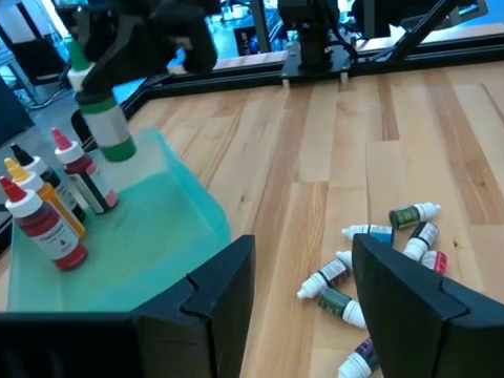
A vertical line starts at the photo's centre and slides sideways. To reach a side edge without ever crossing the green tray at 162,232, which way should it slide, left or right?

Right.

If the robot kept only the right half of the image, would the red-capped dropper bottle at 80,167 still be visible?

No.

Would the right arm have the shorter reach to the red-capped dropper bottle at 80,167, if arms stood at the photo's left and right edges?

No.

